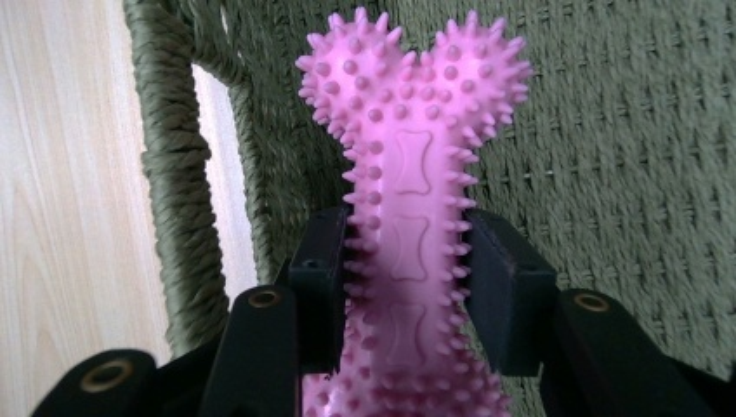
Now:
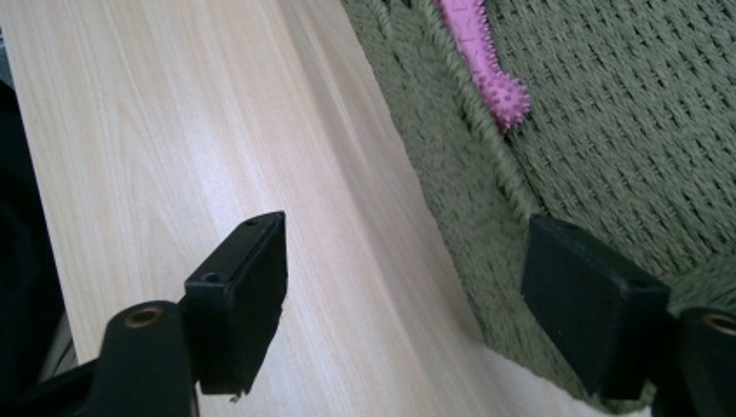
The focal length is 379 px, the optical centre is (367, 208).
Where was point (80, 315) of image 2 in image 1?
out of view
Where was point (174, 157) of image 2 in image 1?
[71, 265]
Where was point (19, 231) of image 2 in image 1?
out of view
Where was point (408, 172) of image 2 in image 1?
hidden
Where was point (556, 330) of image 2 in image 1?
on the gripper
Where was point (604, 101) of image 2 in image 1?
hidden
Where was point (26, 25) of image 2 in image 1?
out of view
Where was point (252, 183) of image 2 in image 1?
[150, 321]
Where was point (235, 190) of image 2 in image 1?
[131, 323]
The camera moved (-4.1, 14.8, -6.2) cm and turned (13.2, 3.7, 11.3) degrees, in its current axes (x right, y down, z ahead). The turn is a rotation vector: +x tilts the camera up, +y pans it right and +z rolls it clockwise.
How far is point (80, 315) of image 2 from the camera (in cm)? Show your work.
Match in image 1: out of view, so can't triangulate
Depth ~ 23.3 cm
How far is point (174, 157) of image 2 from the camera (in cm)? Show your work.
Match in image 1: (71, 265)
Lens distortion: small
Corrected for the turn = (71, 265) rotated by (-13.2, -3.7, -11.3) degrees = (30, 435)
Parallax in y = 435 - 157 = 278 px
Pixels from centre = 435 - 208 = 227 px
Depth = (focal length * move down - pixels from centre * move ahead) / parallax = (379 * 14.8 - 227 * (-6.2)) / 278 = (5609.2 - (-1407.4)) / 278 = 7016.6 / 278 = 25.2 cm
